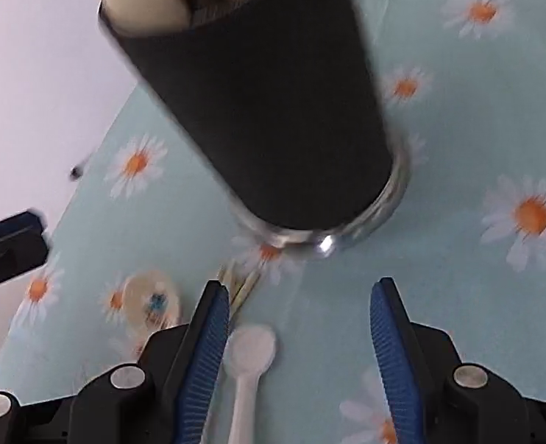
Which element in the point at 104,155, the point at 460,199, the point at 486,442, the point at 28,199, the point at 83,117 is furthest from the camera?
the point at 83,117

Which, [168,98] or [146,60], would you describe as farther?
[168,98]

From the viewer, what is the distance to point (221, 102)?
16.9cm

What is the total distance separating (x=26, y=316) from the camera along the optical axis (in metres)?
0.33

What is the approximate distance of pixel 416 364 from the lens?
86 mm

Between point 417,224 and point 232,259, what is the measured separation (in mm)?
115

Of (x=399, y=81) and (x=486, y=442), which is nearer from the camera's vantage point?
(x=486, y=442)

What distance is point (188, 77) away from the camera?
0.16 meters

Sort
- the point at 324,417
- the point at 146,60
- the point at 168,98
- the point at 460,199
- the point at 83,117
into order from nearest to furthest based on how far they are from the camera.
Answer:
the point at 146,60 → the point at 168,98 → the point at 324,417 → the point at 460,199 → the point at 83,117

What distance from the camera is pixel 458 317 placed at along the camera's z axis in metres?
0.22

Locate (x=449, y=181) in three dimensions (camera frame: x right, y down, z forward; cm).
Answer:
(10.5, -2.3, 25.5)

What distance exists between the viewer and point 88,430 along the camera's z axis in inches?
2.63

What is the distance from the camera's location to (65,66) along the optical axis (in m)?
1.45

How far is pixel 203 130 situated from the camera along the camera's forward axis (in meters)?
0.19

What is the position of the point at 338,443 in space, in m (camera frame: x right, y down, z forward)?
(0.032, 0.114, 0.210)

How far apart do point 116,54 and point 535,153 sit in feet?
5.64

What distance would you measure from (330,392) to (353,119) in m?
0.14

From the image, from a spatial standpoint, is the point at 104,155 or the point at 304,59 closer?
the point at 304,59

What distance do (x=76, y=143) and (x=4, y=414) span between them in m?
1.70

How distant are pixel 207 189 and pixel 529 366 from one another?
9.27 inches

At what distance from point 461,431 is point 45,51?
1655mm

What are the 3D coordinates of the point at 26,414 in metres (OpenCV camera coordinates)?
(-0.049, 0.039, 0.075)

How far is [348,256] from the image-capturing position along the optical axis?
0.843ft
